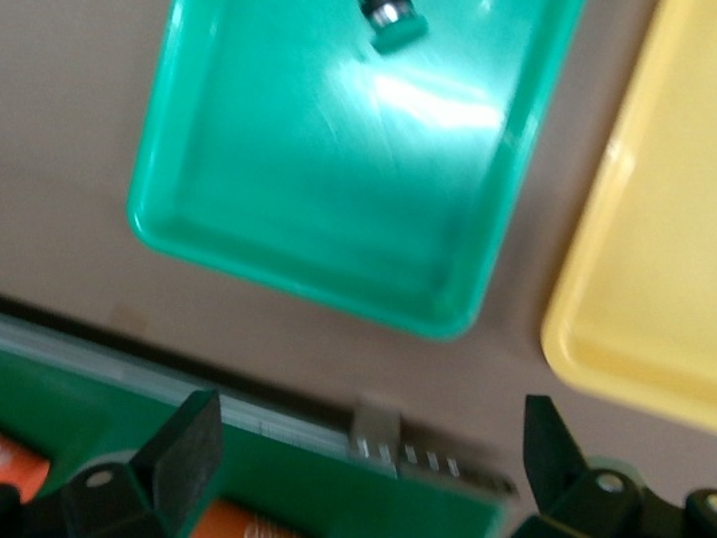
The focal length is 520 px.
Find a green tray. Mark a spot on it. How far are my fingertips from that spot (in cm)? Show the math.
Where the fingertips would meet: at (377, 407), depth ≈ 16.4 cm
Green tray: at (332, 170), depth ≈ 36.9 cm
Forward = object depth − fingertip depth = 36.9 − 16.4 = 20.5 cm
Right of the fingertips ≈ -4.5 cm
Down from the fingertips ≈ -9.4 cm
Straight-line distance = √(forward² + right² + down²) = √(20.5² + (-4.5)² + (-9.4)²) = 23.0 cm
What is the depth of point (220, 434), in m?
0.15
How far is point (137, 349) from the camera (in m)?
0.40
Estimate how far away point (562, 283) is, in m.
0.35
